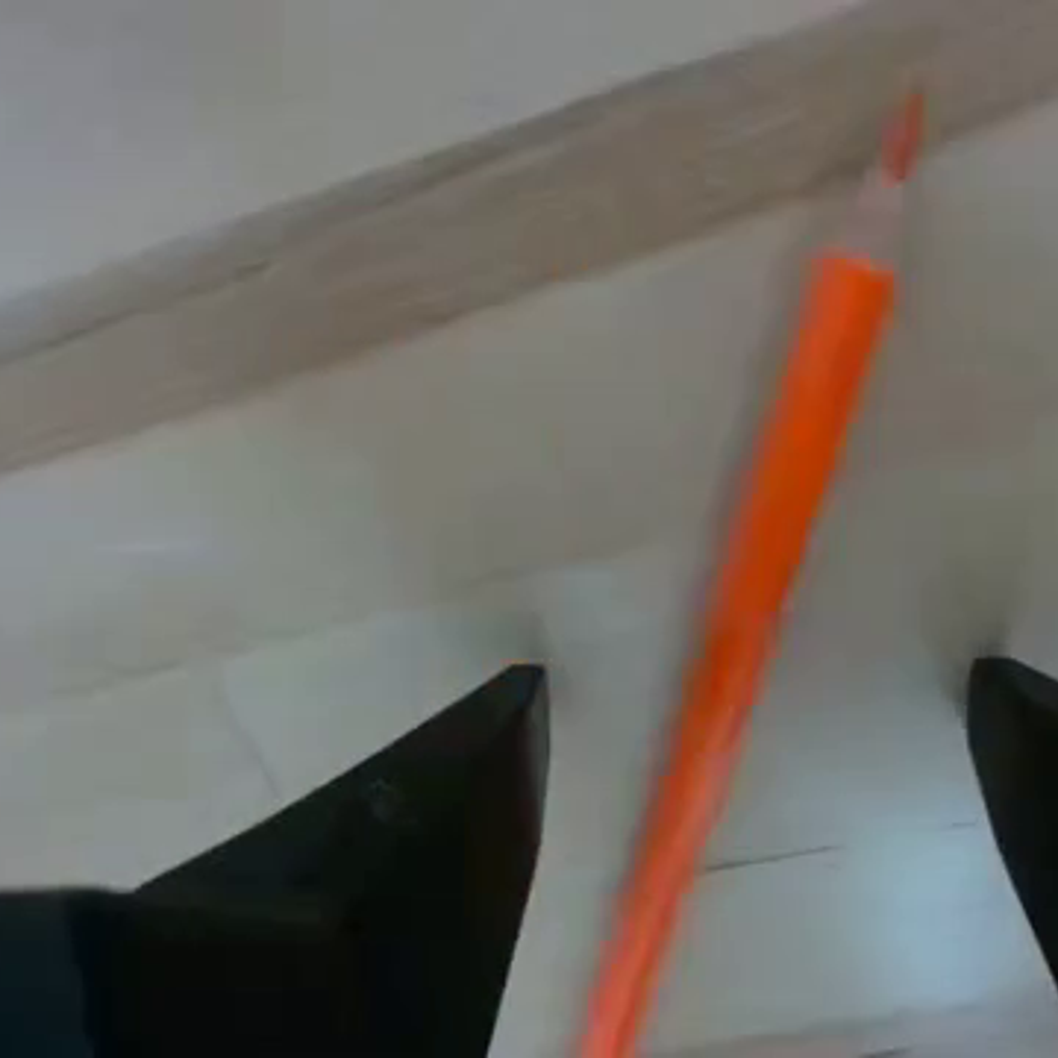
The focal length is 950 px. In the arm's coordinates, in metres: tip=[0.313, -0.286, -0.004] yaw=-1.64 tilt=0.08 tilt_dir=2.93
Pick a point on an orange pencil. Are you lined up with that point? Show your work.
Orange pencil: pixel (765, 559)
Where the gripper would land: (755, 703)
Gap right in the image ≈ 0.001 m
Gap up in the image ≈ 0.019 m
Image right, in the arm's axes = (cos(yaw), sin(yaw)) = (cos(-1.64), sin(-1.64)) = (-0.069, -0.998)
Image up, in the arm's axes = (-sin(yaw), cos(yaw)) = (0.998, -0.069)
Move = gap right × image right + gap up × image up = 0.001 × (-0.069, -0.998) + 0.019 × (0.998, -0.069) = (0.019, -0.002) m
New position = tip + move = (0.313, -0.286) + (0.019, -0.002) = (0.332, -0.288) m
Length of the move = √(0.019² + (-0.002)²) = 0.019 m
Lined up (within 0.02 m)? 0.019 < 0.02, so yes
